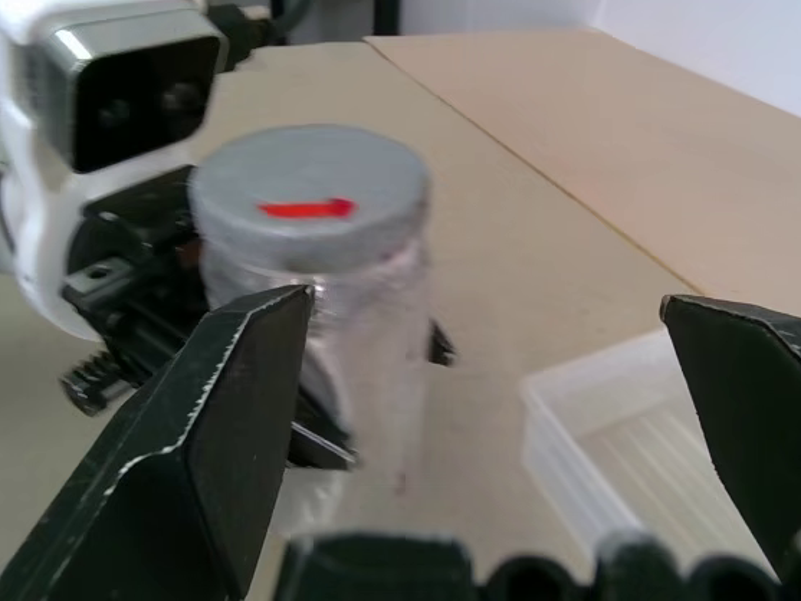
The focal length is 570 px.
[request] How do I get the jar near (322, 204) to the location of the grey lid near (315, 163)? Answer in camera directions: left/right, up/down, forward/back.
[reply] 0.4 centimetres left, 1.0 centimetres up, 1.2 centimetres forward
[request] From this view, does the grey lid appear narrower than 3 centimetres? Reply YES or NO.
[reply] NO
